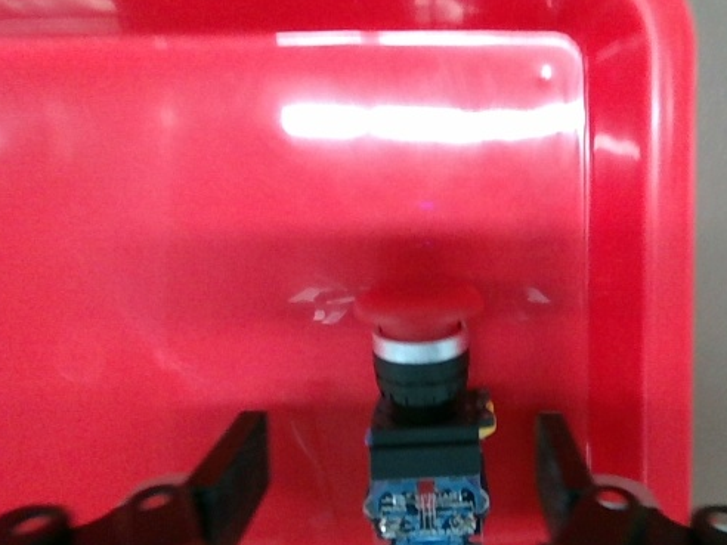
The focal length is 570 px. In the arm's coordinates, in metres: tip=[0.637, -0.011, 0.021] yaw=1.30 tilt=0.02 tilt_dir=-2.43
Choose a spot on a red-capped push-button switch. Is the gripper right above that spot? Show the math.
Red-capped push-button switch: pixel (421, 367)
Spot straight below the gripper: (401, 434)
Gap right in the picture ≈ 0.007 m
Gap up in the picture ≈ 0.021 m
Picture right, in the arm's axes = (cos(yaw), sin(yaw)) = (cos(1.30), sin(1.30)) = (0.267, 0.964)
Picture up, in the arm's axes = (-sin(yaw), cos(yaw)) = (-0.964, 0.267)
Move = gap right × picture right + gap up × picture up = 0.007 × (0.267, 0.964) + 0.021 × (-0.964, 0.267) = (-0.018, 0.012) m
New position = tip + move = (0.637, -0.011) + (-0.018, 0.012) = (0.619, 0.001) m
Length of the move = √((-0.018)² + 0.012²) = 0.022 m
Lined up (within 0.02 m)? 0.022 ≥ 0.02, so no
